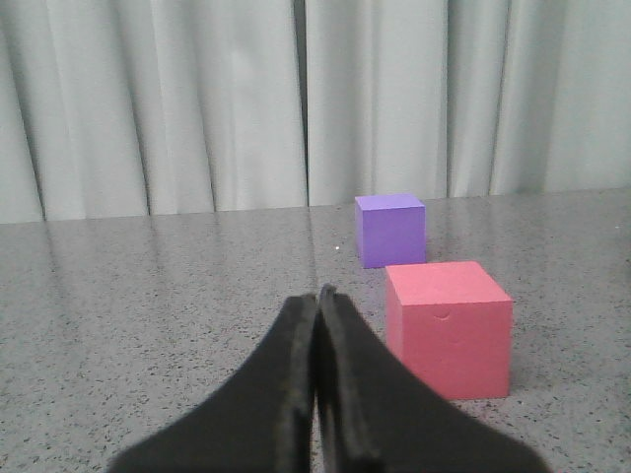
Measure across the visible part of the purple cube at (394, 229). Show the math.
Actual size ≈ 6.5 cm
Opposite edges: (357, 232), (425, 228)
Size in pixels = sqrt((425 - 357)^2 + (232 - 228)^2) = 68 px
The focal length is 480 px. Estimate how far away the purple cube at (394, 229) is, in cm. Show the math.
Depth = focal length * actual size / size in pixels = 480 * 6.5 / 68 = 45.9 cm
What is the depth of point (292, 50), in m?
0.672
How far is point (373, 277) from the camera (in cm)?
45.4
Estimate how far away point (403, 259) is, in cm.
47.6
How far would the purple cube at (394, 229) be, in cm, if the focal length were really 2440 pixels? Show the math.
Depth = focal length * actual size / size in pixels = 2440 * 6.5 / 68 = 233.2 cm
